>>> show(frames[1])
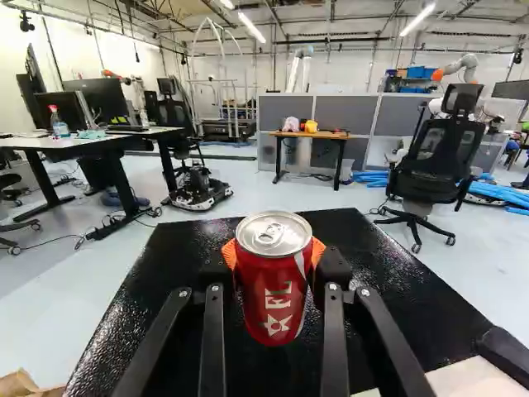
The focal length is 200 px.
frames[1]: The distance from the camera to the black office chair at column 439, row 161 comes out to 141 cm.
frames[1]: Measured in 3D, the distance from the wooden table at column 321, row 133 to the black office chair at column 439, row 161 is 144 cm.
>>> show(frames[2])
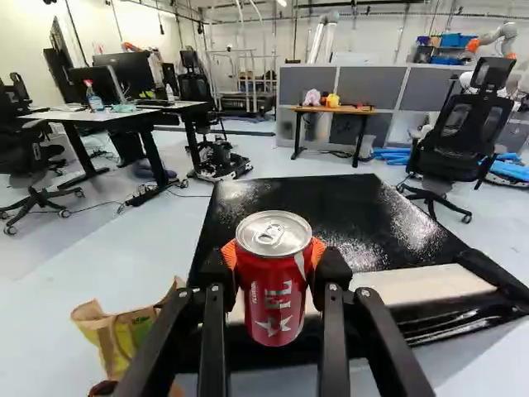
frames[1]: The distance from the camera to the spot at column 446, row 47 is 571 cm.
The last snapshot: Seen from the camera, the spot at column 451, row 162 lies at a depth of 154 cm.
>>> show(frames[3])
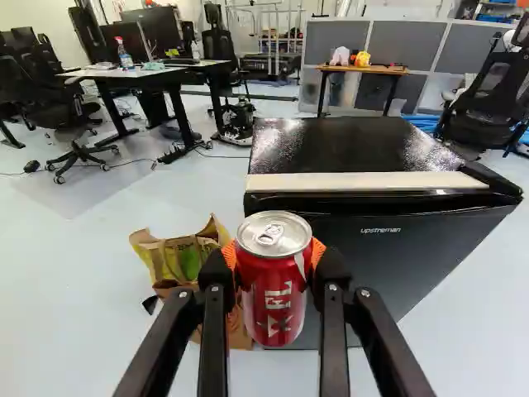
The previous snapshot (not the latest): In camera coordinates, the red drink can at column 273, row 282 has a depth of 14 cm.
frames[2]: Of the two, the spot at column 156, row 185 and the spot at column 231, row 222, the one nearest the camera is the spot at column 231, row 222.
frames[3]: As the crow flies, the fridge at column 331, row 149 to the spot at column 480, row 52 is 342 cm.
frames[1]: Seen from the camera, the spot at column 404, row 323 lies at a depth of 23 cm.
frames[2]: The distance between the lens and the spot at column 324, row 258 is 15 cm.
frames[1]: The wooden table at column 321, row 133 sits 258 cm from the camera.
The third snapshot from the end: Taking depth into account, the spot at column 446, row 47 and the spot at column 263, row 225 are 902 cm apart.
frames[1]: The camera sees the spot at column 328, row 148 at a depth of 298 cm.
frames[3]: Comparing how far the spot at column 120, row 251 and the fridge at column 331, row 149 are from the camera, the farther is the spot at column 120, row 251.
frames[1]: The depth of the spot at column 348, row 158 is 310 cm.
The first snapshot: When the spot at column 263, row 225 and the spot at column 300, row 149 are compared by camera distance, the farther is the spot at column 300, row 149.
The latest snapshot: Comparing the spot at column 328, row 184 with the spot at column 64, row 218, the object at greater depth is the spot at column 64, row 218.
